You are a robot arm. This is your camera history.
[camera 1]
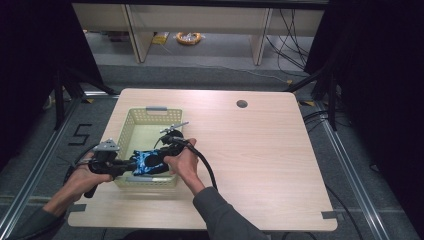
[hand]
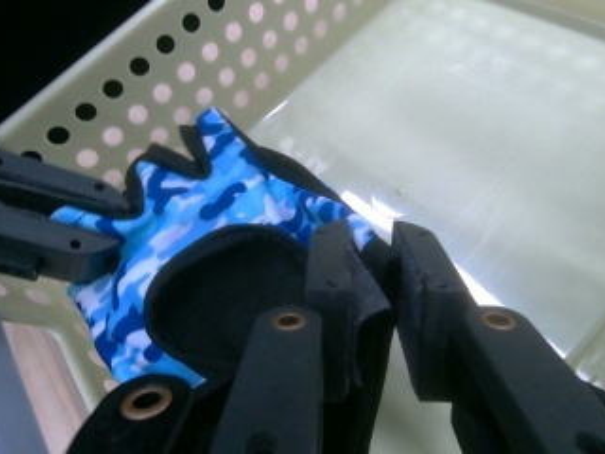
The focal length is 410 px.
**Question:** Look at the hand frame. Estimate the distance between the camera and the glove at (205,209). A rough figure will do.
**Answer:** around 12 cm

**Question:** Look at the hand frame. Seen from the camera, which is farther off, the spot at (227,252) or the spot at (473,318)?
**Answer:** the spot at (227,252)

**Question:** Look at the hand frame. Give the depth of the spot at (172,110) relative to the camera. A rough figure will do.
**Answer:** around 21 cm

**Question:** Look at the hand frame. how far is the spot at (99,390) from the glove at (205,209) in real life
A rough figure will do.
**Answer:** around 8 cm

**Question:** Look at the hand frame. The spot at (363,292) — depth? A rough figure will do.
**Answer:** around 9 cm

